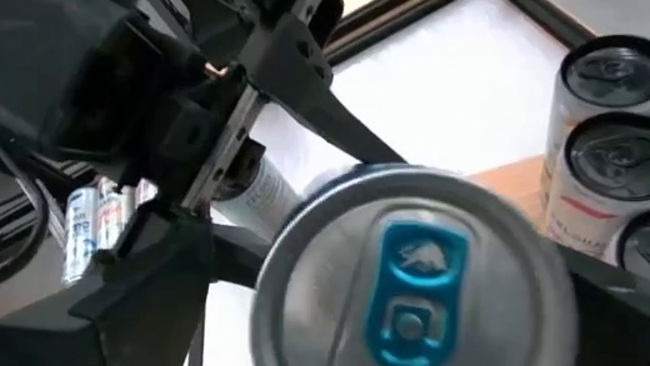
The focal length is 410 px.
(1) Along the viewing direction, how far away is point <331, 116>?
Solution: Roughly 6.2 inches
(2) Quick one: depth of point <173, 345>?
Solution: Roughly 3.3 inches
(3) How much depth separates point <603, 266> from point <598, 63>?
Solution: Roughly 6.2 inches
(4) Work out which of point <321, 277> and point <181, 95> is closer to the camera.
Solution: Point <321, 277>
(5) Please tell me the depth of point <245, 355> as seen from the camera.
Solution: Roughly 17.2 inches
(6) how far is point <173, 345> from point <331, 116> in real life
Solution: Roughly 4.0 inches
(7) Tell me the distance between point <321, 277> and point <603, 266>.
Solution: Roughly 2.1 inches
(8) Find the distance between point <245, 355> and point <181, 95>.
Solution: Roughly 14.3 inches
